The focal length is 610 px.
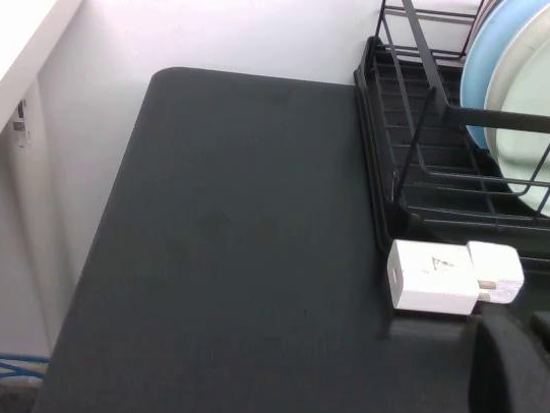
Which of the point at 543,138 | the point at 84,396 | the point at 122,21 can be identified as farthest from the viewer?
the point at 122,21

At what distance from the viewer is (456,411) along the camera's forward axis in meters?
0.38

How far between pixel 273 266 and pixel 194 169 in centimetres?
13.1

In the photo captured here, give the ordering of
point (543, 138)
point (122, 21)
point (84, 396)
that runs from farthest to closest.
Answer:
1. point (122, 21)
2. point (543, 138)
3. point (84, 396)

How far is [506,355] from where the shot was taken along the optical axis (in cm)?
9.2

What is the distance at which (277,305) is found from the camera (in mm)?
426

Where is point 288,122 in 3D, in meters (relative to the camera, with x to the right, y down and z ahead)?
(0.013, -0.084, 0.614)

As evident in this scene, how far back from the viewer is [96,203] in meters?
0.79

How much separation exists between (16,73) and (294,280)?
0.27m

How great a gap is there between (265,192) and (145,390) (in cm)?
21.0

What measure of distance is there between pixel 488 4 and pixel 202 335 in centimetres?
35.0

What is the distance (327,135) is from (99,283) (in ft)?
0.91

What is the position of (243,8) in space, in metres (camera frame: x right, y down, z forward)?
(-0.032, -0.203, 0.632)

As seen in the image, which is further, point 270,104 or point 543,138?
point 270,104

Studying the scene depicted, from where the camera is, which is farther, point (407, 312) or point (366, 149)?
point (366, 149)

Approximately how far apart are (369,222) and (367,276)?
0.208 ft

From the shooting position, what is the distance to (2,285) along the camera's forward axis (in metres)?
0.80

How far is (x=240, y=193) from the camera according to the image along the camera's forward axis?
517mm

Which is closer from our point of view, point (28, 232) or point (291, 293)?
point (291, 293)

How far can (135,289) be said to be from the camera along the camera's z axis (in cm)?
42.3

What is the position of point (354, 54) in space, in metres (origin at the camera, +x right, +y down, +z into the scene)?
(0.086, -0.166, 0.668)

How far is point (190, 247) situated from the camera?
1.509 ft

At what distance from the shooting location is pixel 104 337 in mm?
390
